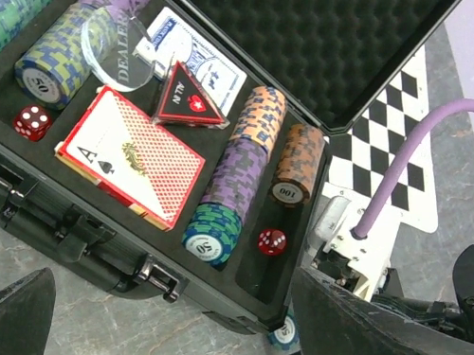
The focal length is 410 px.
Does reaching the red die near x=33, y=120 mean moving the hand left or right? That's left.
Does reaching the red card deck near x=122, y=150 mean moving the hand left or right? That's left.
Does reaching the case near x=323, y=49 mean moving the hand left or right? That's right.
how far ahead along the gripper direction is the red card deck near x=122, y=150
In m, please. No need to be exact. Still 0.14 metres.
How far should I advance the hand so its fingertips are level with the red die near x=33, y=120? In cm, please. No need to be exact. The red die near x=33, y=120: 14 centimetres.
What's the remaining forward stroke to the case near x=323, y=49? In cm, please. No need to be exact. 31 centimetres along the approach axis.
